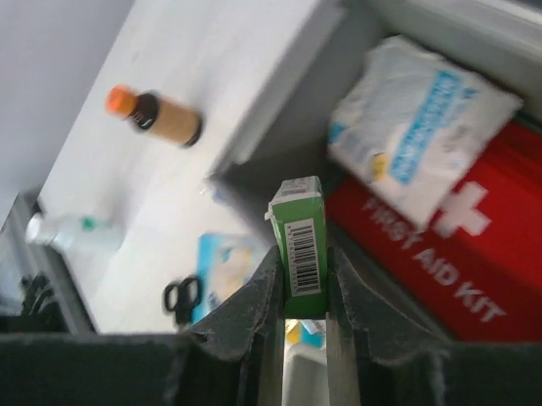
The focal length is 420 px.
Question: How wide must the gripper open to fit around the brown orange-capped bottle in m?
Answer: 0.040 metres

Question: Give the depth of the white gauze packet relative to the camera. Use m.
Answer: 0.258 metres

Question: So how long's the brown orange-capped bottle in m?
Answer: 0.100 metres

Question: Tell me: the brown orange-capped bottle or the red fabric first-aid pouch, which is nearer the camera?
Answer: The red fabric first-aid pouch

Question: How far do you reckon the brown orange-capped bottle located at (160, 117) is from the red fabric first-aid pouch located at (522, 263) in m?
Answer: 0.367 metres

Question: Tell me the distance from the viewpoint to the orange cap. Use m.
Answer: 0.413 metres

